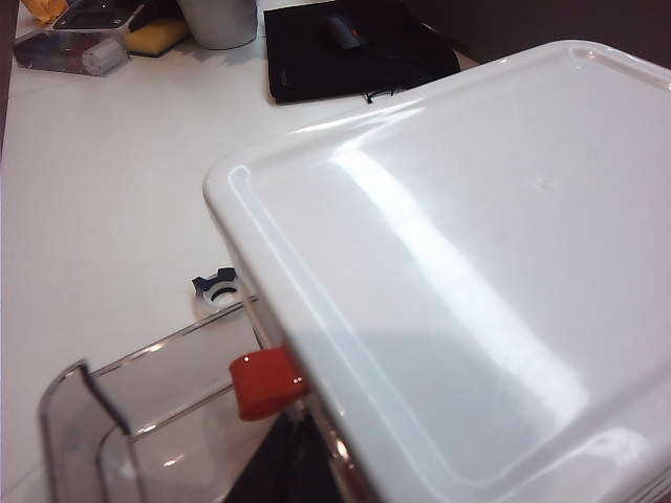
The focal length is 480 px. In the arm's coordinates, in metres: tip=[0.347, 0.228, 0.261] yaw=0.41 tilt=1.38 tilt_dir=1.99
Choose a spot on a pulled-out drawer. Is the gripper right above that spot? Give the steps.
Pulled-out drawer: at (137, 420)
Spot straight below the gripper: (297, 435)
Gap right in the image ~ -0.146 m
Gap up in the image ~ 0.123 m
Image right, in the arm's axes = (cos(yaw), sin(yaw)) = (cos(0.41), sin(0.41)) = (0.917, 0.399)
Image up, in the arm's axes = (-sin(yaw), cos(yaw)) = (-0.399, 0.917)
Move = gap right * image right + gap up * image up = -0.146 * (0.917, 0.399) + 0.123 * (-0.399, 0.917) = (-0.183, 0.055) m
New position = tip + move = (0.347, 0.228) + (-0.183, 0.055) = (0.164, 0.283) m
Length of the move = sqrt((-0.183)**2 + 0.055**2) = 0.191 m
Lined up (within 0.02 m)? 0.191 >= 0.02, so no
